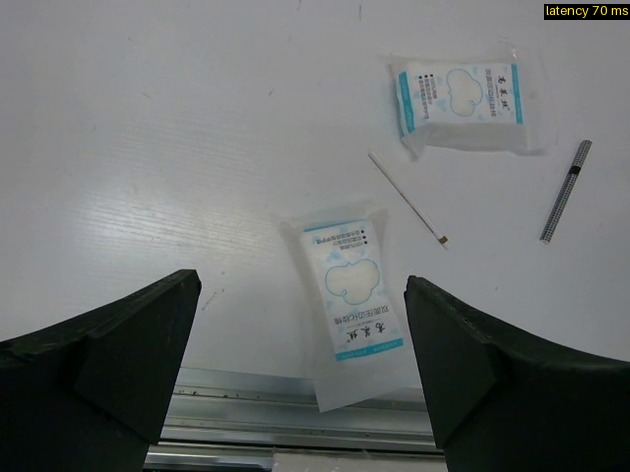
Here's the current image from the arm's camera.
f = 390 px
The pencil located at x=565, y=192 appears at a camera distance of 42.2 cm.
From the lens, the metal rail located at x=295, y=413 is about 37.2 cm away.
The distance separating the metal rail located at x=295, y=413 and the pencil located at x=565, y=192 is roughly 37.1 cm.
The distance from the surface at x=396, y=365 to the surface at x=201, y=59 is 34.9 cm.
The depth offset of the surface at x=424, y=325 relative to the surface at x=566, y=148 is -30.4 cm.
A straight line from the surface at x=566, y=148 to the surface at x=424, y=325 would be 41.3 cm long.
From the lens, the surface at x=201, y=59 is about 36.9 cm away.
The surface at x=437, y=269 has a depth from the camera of 39.3 cm.
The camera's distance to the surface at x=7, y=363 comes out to 5.7 cm.
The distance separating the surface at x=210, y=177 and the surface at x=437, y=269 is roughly 24.2 cm.
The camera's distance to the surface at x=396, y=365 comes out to 37.0 cm.
